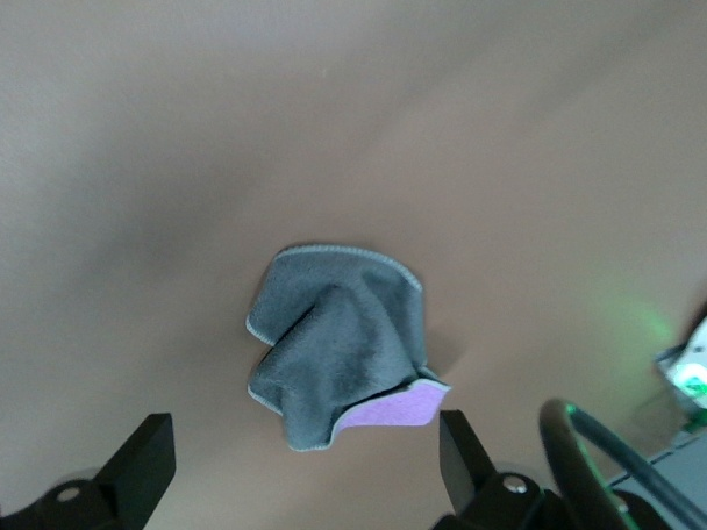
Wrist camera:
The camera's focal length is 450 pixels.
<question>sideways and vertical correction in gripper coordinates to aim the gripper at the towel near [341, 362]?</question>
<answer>Right: 1.6 centimetres, down: 5.6 centimetres.</answer>
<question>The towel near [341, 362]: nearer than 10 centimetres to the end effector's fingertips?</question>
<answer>No.</answer>
